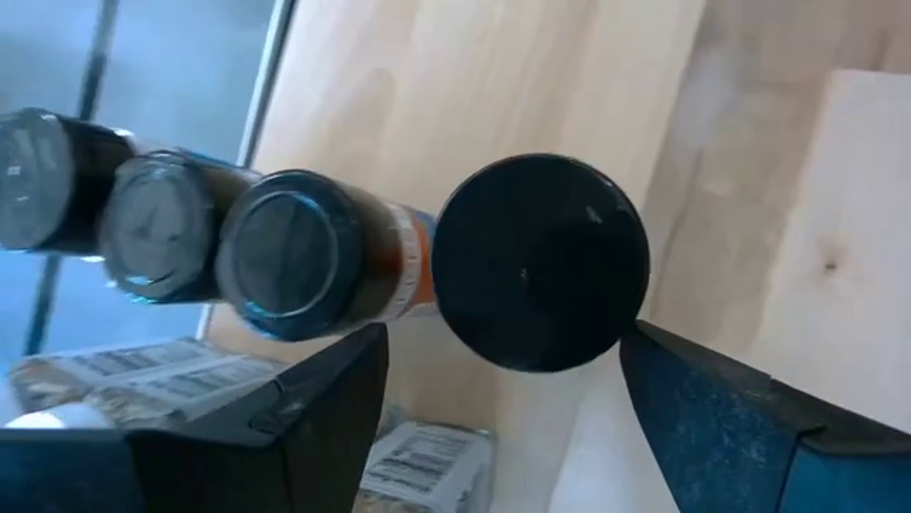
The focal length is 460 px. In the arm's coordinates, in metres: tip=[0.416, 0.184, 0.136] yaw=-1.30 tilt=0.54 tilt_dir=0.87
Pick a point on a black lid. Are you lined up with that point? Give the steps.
Black lid: pixel (538, 241)
Going straight down, the gripper lands at: (501, 340)
Offset right in the image ≈ 0.012 m
Offset up in the image ≈ 0.022 m
Image right, in the arm's axes = (cos(yaw), sin(yaw)) = (cos(-1.30), sin(-1.30)) = (0.267, -0.964)
Image up, in the arm's axes = (-sin(yaw), cos(yaw)) = (0.964, 0.267)
Move = offset right · image right + offset up · image up = 0.012 · (0.267, -0.964) + 0.022 · (0.964, 0.267) = (0.024, -0.006) m
Target = tip + move = (0.416, 0.184) + (0.024, -0.006) = (0.440, 0.178) m
Distance to move = √(0.024² + (-0.006)²) = 0.025 m
Lined up (within 0.02 m)? 0.025 ≥ 0.02, so no
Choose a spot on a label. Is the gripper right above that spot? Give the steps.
Label: pixel (413, 301)
Going straight down, the gripper lands at: (501, 340)
Offset right in the image ≈ -0.035 m
Offset up in the image ≈ 0.010 m
Image right, in the arm's axes = (cos(yaw), sin(yaw)) = (cos(-1.30), sin(-1.30)) = (0.267, -0.964)
Image up, in the arm's axes = (-sin(yaw), cos(yaw)) = (0.964, 0.267)
Move = offset right · image right + offset up · image up = -0.035 · (0.267, -0.964) + 0.010 · (0.964, 0.267) = (0.000, 0.036) m
Target = tip + move = (0.416, 0.184) + (0.000, 0.036) = (0.416, 0.220) m
Distance to move = √(0.000² + 0.036²) = 0.036 m
Lined up (within 0.02 m)? 0.036 ≥ 0.02, so no
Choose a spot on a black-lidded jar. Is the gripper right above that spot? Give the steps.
Black-lidded jar: pixel (178, 190)
Going straight down, the gripper lands at: (501, 340)
Offset right in the image ≈ -0.087 m
Offset up in the image ≈ 0.041 m
Image right, in the arm's axes = (cos(yaw), sin(yaw)) = (cos(-1.30), sin(-1.30)) = (0.267, -0.964)
Image up, in the arm's axes = (-sin(yaw), cos(yaw)) = (0.964, 0.267)
Move = offset right · image right + offset up · image up = -0.087 · (0.267, -0.964) + 0.041 · (0.964, 0.267) = (0.016, 0.095) m
Target = tip + move = (0.416, 0.184) + (0.016, 0.095) = (0.432, 0.279) m
Distance to move = √(0.016² + 0.095²) = 0.096 m
Lined up (within 0.02 m)? 0.096 ≥ 0.02, so no
